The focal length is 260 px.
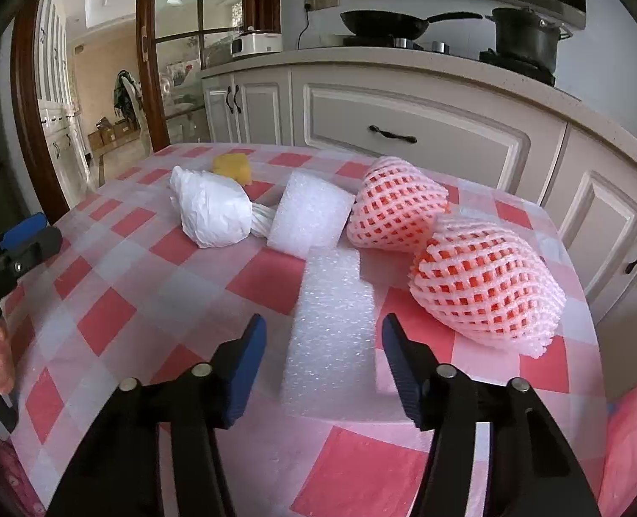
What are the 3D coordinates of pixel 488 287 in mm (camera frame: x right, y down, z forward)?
(87, 15, 113)

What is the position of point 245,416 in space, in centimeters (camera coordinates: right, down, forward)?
(-4.2, 9.0, 12.4)

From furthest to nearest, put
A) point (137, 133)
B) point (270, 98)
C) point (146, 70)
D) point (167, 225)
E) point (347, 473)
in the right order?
point (137, 133) → point (146, 70) → point (270, 98) → point (167, 225) → point (347, 473)

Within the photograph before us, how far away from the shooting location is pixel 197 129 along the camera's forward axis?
1.37m

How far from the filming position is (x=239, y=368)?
0.259 ft

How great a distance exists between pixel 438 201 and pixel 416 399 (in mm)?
167

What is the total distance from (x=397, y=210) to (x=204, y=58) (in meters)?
1.67

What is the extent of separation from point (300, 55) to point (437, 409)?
80.0cm

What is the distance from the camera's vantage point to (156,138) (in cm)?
116.7

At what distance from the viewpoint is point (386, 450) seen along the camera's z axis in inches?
4.26

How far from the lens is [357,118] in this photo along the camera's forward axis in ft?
1.96

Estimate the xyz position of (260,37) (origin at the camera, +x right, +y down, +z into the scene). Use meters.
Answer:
(-0.306, -1.138, 0.959)

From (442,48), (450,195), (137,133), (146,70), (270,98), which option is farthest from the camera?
(137,133)

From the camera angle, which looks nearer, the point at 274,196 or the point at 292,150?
the point at 274,196

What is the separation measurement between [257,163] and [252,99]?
2.230ft

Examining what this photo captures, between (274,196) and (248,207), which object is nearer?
(248,207)

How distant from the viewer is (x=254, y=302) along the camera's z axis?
0.19m

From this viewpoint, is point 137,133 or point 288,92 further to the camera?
point 137,133

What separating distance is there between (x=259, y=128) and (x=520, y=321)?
1033 millimetres

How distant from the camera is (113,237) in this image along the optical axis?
254mm

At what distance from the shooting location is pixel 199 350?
0.507 ft

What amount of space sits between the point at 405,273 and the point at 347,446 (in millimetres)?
140

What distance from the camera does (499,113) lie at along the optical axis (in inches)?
13.52
